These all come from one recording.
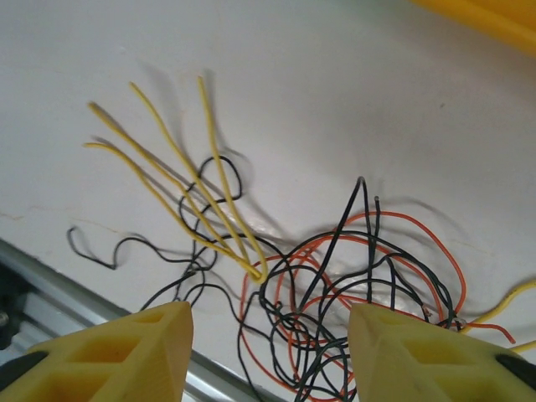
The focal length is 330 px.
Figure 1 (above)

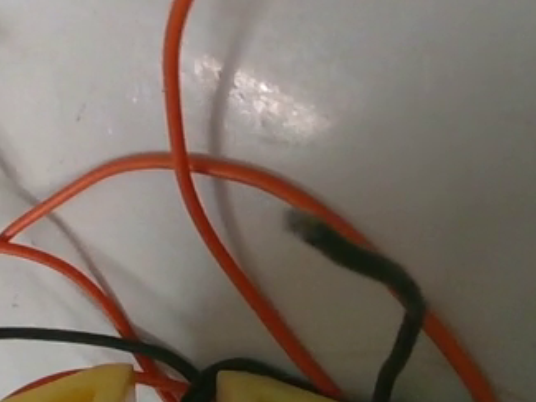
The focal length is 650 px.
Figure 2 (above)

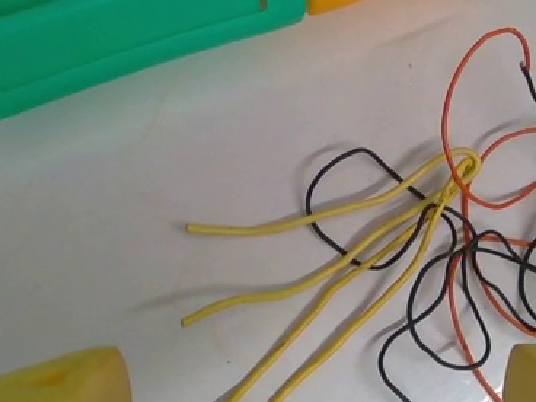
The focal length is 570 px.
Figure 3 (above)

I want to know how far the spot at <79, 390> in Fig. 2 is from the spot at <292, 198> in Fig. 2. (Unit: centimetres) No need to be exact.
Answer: 4 centimeters
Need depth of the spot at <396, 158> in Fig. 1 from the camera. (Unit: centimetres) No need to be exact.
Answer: 16 centimeters
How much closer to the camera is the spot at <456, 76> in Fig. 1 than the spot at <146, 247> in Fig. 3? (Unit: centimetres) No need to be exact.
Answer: 5 centimeters
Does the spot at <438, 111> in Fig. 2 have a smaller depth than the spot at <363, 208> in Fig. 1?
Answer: yes
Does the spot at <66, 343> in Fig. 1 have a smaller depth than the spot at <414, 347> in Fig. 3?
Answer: yes
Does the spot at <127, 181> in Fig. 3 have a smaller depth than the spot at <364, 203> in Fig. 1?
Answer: no
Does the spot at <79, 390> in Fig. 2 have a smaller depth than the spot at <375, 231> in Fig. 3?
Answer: yes
